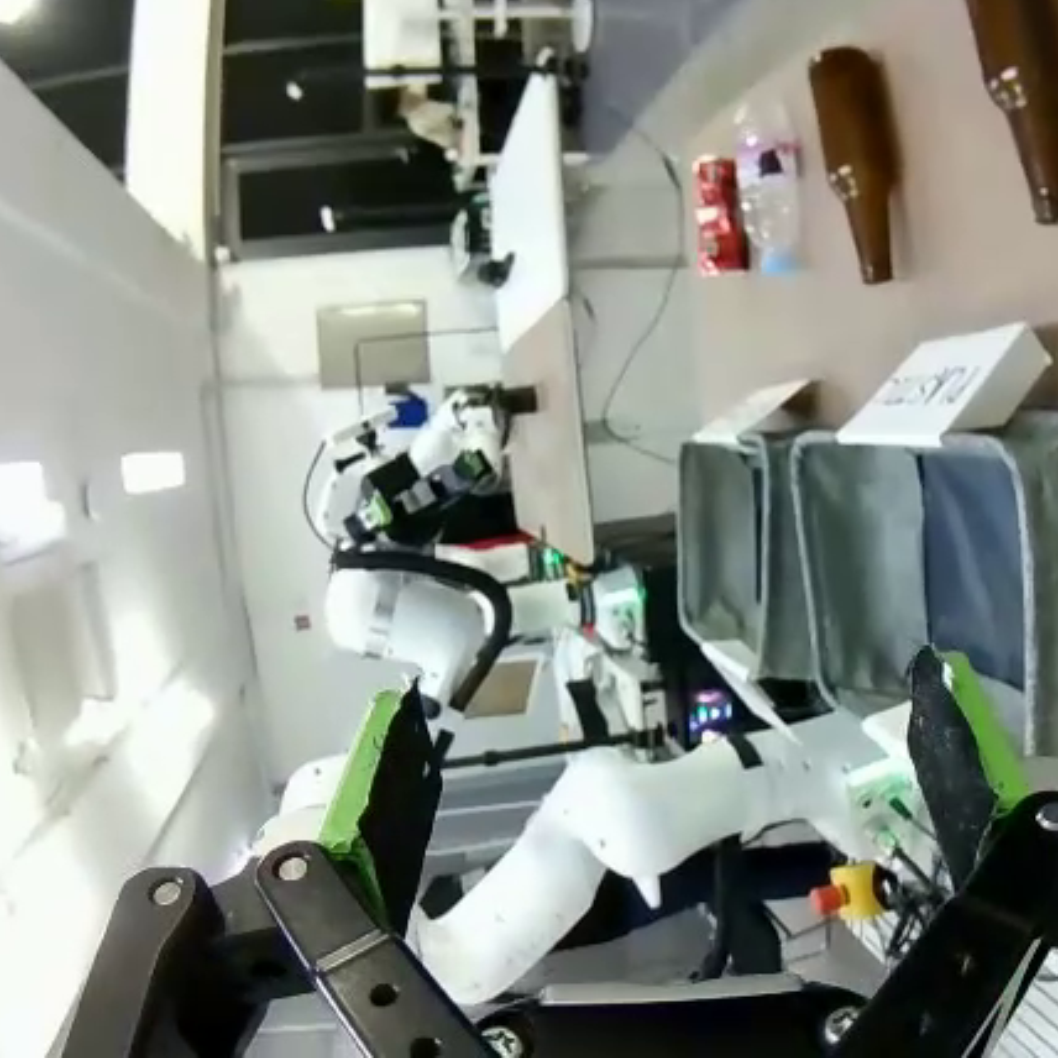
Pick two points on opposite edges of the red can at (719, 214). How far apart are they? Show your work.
True size ≈ 12.8 cm
Opposite edges: (717, 158), (723, 272)
Size in pixels = √((723 - 717)² + (272 - 158)²) = 114 px
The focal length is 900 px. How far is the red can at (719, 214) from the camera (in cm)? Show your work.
Depth = focal length × true size / size in pixels = 900 × 12.8 / 114 = 101.1 cm
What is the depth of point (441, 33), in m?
4.292
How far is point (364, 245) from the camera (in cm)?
552.3
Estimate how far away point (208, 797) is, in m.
4.133
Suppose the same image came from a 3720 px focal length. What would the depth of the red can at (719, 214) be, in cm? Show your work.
Depth = focal length × true size / size in pixels = 3720 × 12.8 / 114 = 417.7 cm
